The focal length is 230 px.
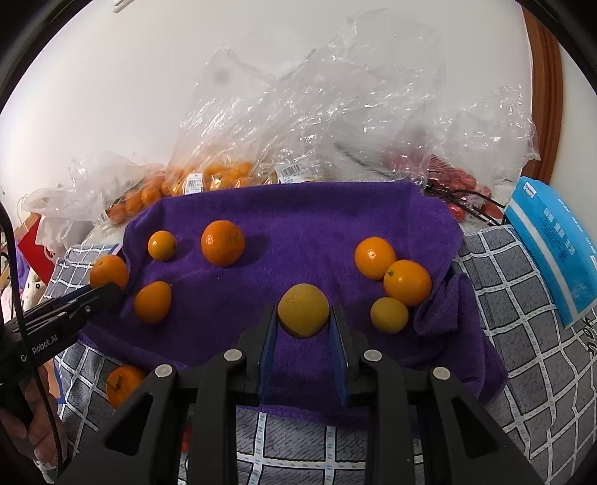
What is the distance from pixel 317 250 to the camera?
0.206m

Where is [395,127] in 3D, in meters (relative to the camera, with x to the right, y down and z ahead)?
(0.091, -0.125, 0.189)

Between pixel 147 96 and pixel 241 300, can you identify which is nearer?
pixel 241 300

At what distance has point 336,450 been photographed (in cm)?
9.4

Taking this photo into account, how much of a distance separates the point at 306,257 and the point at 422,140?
0.168 metres

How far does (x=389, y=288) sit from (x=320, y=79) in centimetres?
22.0

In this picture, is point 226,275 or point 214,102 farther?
point 214,102

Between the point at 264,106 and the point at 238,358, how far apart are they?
12.26 inches

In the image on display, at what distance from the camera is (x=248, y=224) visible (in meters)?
0.248

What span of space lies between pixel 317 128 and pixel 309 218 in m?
0.101

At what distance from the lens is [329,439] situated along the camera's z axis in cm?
9.8

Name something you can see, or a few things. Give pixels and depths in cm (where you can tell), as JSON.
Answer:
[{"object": "blue packet", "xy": [552, 243]}, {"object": "towel", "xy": [299, 231], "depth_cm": 22.8}, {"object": "yellowish citrus fruit", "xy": [303, 310], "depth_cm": 10.6}, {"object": "small yellow fruit", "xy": [389, 315], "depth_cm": 13.4}, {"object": "loose orange", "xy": [121, 384]}]

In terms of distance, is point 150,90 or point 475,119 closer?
point 475,119

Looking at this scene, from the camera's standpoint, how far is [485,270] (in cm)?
16.2

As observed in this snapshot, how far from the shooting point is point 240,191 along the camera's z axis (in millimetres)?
251

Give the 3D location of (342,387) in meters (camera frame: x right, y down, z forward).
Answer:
(0.014, 0.046, 0.070)

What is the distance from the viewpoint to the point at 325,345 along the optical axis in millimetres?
143

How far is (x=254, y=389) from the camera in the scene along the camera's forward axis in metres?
0.064
